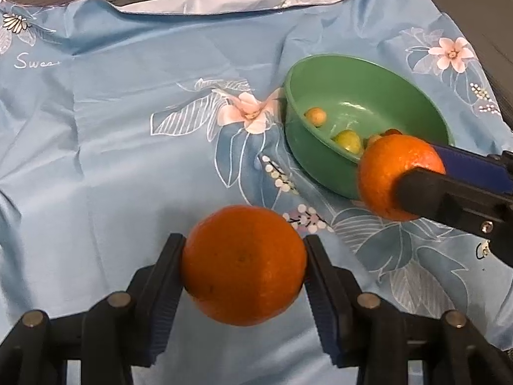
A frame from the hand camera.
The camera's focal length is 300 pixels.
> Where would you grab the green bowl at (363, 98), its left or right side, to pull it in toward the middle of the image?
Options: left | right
left
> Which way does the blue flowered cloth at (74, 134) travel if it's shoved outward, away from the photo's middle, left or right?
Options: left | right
left
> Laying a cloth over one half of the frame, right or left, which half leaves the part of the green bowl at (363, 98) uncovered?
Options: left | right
left
